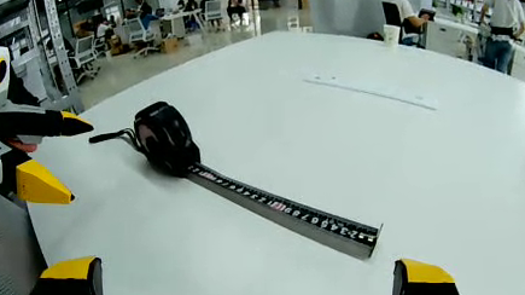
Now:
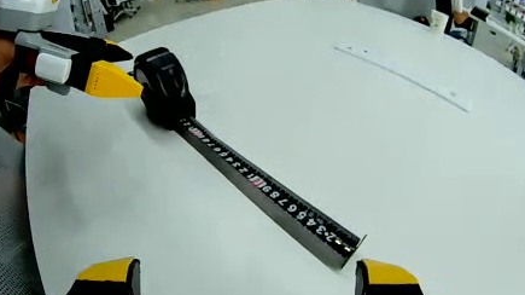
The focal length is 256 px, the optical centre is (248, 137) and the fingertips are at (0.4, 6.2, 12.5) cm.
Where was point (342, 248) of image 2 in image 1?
[366, 240]
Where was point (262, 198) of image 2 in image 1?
[287, 219]
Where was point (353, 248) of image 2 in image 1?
[374, 237]
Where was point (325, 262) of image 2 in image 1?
[353, 255]
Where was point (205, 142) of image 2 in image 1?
[219, 182]
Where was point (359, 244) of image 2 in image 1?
[378, 233]
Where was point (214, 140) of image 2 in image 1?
[226, 180]
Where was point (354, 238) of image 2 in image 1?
[373, 230]
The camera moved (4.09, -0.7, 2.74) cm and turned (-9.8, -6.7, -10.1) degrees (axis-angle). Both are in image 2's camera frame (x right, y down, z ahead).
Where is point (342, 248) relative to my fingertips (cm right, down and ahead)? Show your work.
Same point in image 1: (366, 240)
Lens distortion: too large to triangulate
Depth by eye ≈ 16.6 cm
Right of the camera ≈ 6.9 cm
Down from the camera ≈ 8.1 cm
From the fingertips = (right, down, depth) - fingertips = (6.9, 8.1, 16.6) - (0.4, 6.2, 12.5) = (6.5, 1.9, 4.1) cm
Between the fingers? no
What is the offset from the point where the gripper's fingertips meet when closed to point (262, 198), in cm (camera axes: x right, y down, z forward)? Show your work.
Same point in image 1: (287, 219)
Lens distortion: small
With the camera's turn undone = (287, 219) rotated by (9.8, 6.7, 10.1) degrees = (305, 182)
Disparity in x = 305 - 262 = 43 px
Pixels from centre = 305 - 248 = 57 px
Depth = (focal length × move right - pixels from centre × move ahead) / disparity = (256 × 4.09 - 57 × 2.74) / 43 = (1047.04 - 156.18) / 43 = 890.86 / 43 = 20.7 cm
Right of the camera ≈ 1.2 cm
Down from the camera ≈ 5.1 cm
From the fingertips = (right, down, depth) - fingertips = (1.2, 5.1, 20.7) - (0.4, 6.2, 12.5) = (0.8, -1.1, 8.2) cm
Between the fingers? no
